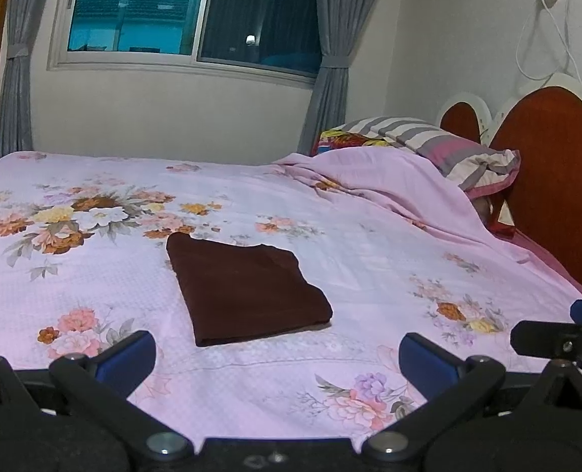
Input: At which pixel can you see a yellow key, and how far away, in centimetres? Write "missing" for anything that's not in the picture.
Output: missing
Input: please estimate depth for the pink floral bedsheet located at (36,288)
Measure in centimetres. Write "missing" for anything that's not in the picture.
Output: 47.6 cm
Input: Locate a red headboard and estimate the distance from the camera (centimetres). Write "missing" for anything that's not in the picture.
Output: (556,187), 100.8 cm
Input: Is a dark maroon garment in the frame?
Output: Yes
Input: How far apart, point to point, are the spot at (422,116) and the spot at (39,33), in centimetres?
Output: 219.7 cm
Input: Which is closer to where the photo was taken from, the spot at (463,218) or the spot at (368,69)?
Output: The spot at (463,218)
